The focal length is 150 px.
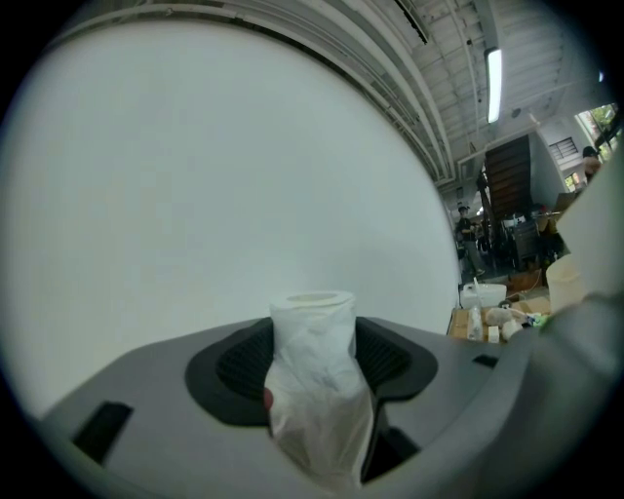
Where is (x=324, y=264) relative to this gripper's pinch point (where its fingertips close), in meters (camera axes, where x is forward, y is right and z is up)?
(0.075, 0.008, 0.031)

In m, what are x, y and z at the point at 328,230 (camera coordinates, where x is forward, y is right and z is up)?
(0.203, 0.023, 0.024)

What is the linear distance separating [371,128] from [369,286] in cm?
69.3

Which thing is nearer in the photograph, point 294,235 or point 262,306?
point 262,306

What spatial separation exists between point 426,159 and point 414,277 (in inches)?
96.84

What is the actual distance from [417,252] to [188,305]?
0.569 m

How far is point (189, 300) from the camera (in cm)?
9.6

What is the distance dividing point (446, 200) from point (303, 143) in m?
4.168

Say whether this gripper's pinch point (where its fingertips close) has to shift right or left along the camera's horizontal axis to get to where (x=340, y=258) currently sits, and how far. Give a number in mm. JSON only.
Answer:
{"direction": "right", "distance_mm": 33}

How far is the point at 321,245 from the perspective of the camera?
0.190 m

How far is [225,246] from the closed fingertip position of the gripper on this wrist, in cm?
10.3

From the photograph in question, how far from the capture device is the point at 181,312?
8.9 cm

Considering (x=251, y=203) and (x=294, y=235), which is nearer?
(x=251, y=203)

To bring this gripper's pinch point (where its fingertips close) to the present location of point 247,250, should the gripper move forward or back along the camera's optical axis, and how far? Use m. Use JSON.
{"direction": "forward", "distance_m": 0.024}

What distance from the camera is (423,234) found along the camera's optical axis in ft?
1.784

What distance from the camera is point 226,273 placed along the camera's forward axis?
11.9 cm

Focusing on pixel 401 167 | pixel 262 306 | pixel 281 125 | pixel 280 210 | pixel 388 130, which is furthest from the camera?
pixel 388 130

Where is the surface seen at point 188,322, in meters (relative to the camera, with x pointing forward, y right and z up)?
(0.091, -0.100, -0.061)

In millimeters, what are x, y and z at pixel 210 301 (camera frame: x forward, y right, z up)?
(105, -86, -46)

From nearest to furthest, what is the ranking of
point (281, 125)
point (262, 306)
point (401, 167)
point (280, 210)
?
point (262, 306)
point (280, 210)
point (281, 125)
point (401, 167)

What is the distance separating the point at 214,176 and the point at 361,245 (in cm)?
22.8

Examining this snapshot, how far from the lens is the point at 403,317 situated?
0.286m

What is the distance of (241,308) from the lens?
0.389 feet

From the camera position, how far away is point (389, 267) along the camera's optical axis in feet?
0.934

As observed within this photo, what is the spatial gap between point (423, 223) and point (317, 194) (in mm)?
644

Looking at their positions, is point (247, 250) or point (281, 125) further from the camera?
point (281, 125)

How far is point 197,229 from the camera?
11.1 centimetres
